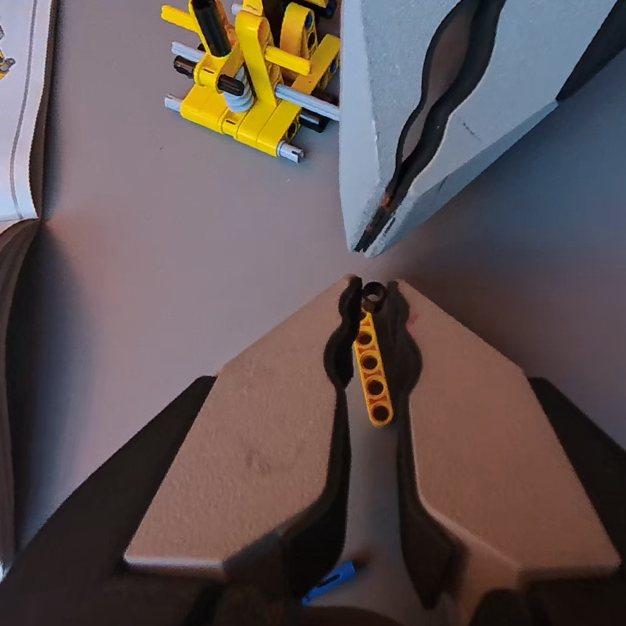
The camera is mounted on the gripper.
What depth does the camera see the yellow five-hole beam near <373, 369> at (centimeters)? Format: JSON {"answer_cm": 15.5}
Checking: how far is the yellow model near <254, 42> from my camera right now (centimeters)? Format: JSON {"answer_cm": 16.2}
Would you say the point at <44, 274> sits under 30 centimetres away from the camera? Format: JSON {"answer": true}
How long would a straight line from the yellow five-hole beam near <373, 369> to the yellow model near <254, 42> be (centimeters)? Format: JSON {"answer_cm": 10.7}
